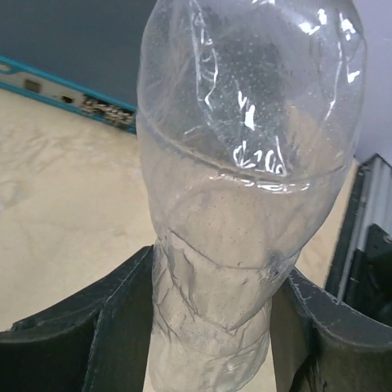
- Which one is deeper in the image, the point at <238, 211> or the point at <72, 346>?
= point at <238, 211>
- Which one is deeper in the image, the point at <143, 360> or the point at <331, 253>?
= point at <331, 253>
- Which one is deeper in the image, the point at <137, 36> or the point at <214, 63>?
= point at <137, 36>
- Distance of the point at <72, 346> relative to the point at <143, 360>, in cm? Roughly is fine. Digits only.
= 6
- What's the depth to the point at <19, 266>, in cm? Roughly is fine. Digits only.
= 32
- Length of the straight line joining the point at <331, 253> and the point at <19, 266>, in cm? Roughly is fine. Digits only.
= 40
